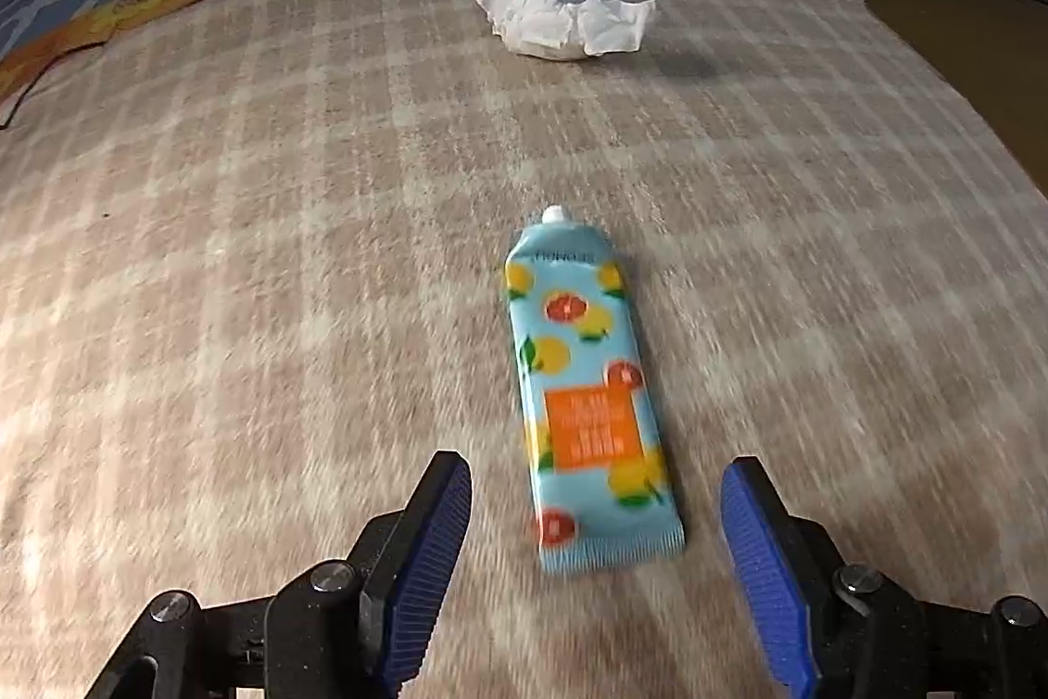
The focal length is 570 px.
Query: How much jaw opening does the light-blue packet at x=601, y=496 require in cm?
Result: That'd be about 3.5 cm.
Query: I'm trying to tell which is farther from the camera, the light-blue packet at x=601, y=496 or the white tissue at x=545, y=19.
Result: I think the white tissue.
